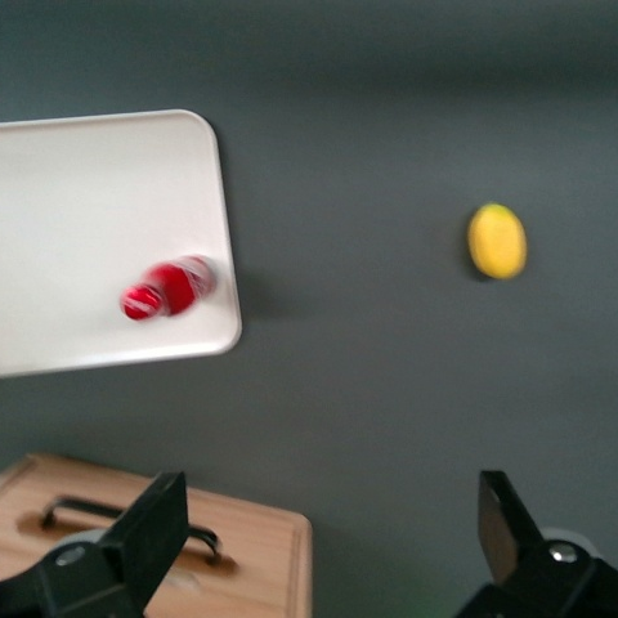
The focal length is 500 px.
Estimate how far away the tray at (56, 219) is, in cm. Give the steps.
Actual span ≈ 27.3 cm
Edges: (74, 117), (93, 367)
Span in the image = √((93 − 74)² + (367 − 117)²) = 251 px
Depth = focal length × actual span ÷ span in the image = 500 × 27.3 ÷ 251 = 54.4 cm
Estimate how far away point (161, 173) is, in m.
0.537
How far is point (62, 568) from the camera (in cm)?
9.5
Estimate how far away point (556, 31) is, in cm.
55.5
